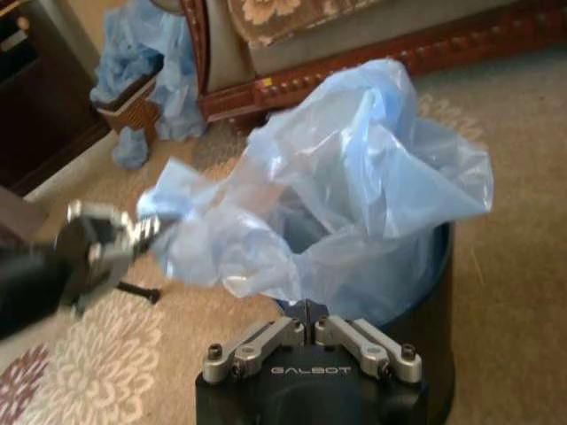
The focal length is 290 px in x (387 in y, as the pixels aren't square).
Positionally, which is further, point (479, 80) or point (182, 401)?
point (479, 80)

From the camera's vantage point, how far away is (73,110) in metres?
1.881

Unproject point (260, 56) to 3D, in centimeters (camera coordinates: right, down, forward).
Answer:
(-7.9, -37.6, 89.2)

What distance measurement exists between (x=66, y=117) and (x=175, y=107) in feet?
3.873

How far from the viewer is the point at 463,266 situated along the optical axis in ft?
1.723

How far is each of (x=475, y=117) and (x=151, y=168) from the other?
120.3 centimetres

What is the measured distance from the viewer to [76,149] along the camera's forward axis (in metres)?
1.859

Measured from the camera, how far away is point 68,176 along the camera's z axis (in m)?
1.645

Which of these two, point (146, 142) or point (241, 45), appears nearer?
point (241, 45)

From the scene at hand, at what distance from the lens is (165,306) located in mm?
749

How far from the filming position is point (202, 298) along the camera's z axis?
0.721 metres

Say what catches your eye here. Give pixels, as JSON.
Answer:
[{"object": "bag", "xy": [353, 178]}, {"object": "bin", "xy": [426, 309]}]

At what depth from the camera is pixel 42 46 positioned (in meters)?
1.794

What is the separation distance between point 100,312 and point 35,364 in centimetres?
19.6

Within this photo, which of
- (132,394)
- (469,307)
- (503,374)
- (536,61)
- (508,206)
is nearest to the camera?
(503,374)

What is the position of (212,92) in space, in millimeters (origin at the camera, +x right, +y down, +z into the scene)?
(-264, -336, 1027)

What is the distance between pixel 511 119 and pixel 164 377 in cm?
90.3

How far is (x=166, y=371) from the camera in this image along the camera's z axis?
0.632 m
